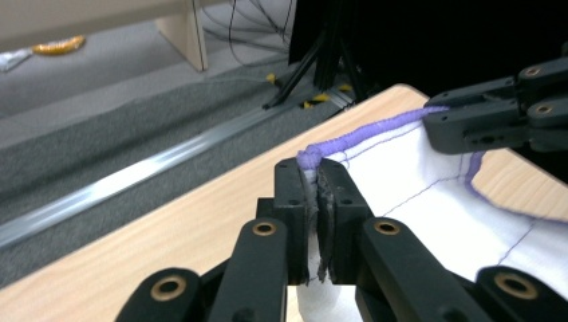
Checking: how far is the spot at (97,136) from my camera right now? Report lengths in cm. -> It's about 121.5cm away.
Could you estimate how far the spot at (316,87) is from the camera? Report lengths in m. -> Looks like 1.523m.
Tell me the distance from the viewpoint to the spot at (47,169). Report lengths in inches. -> I'd say 42.9in.
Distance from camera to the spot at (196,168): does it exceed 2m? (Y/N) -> N
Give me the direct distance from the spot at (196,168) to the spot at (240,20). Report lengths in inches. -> Around 46.8in, point to point.
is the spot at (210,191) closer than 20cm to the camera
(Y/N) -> N
